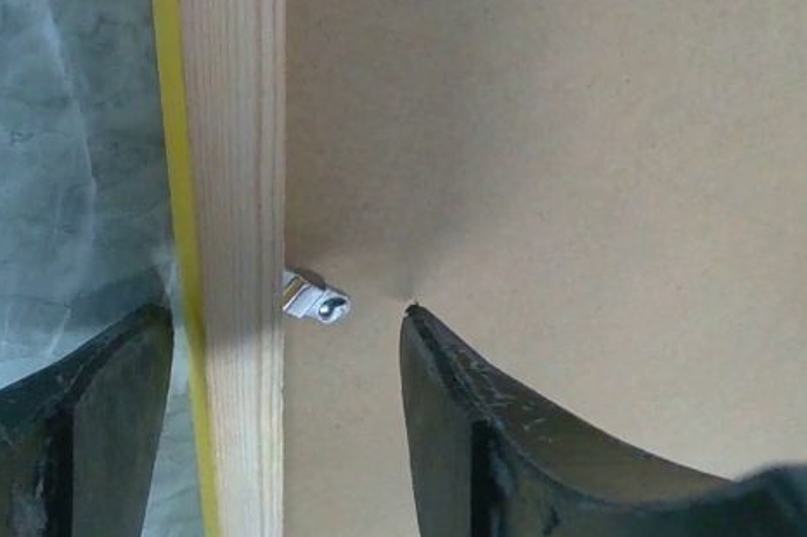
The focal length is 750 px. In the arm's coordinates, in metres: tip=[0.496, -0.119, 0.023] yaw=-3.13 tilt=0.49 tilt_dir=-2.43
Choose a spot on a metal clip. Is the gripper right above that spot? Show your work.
Metal clip: pixel (316, 302)
Going straight down, the gripper lands at: (280, 314)
Error right in the picture: about 0.009 m
Error up in the picture: about -0.002 m
Picture right, in the arm's axes = (cos(yaw), sin(yaw)) = (cos(-3.13), sin(-3.13)) = (-1.000, -0.012)
Picture up, in the arm's axes = (-sin(yaw), cos(yaw)) = (0.012, -1.000)
Move = error right * picture right + error up * picture up = 0.009 * (-1.000, -0.012) + (-0.002) * (0.012, -1.000) = (-0.009, 0.002) m
Target = tip + move = (0.496, -0.119) + (-0.009, 0.002) = (0.487, -0.117) m
Length of the move = sqrt((-0.009)^2 + 0.002^2) = 0.009 m
Lined up (within 0.02 m)? 0.009 < 0.02, so yes
